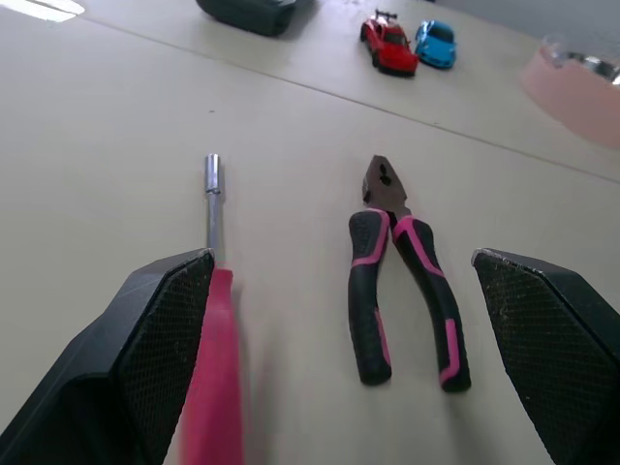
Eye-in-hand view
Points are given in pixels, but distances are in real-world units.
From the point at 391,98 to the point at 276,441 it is 12 inches.
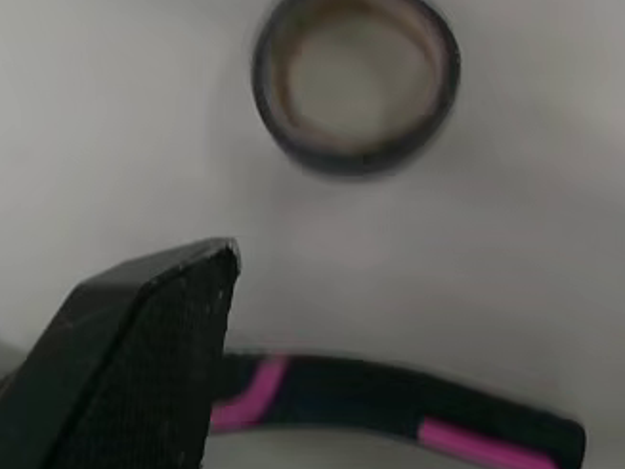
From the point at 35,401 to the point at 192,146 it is 4 inches.
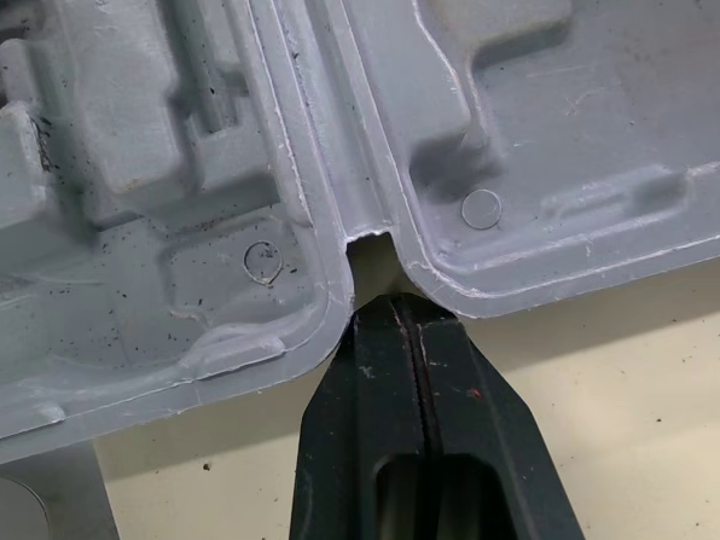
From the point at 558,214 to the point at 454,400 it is 2 inches.
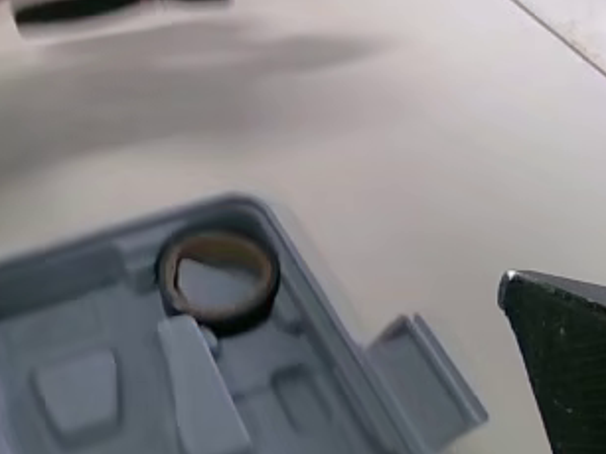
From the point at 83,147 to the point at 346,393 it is 6 inches.
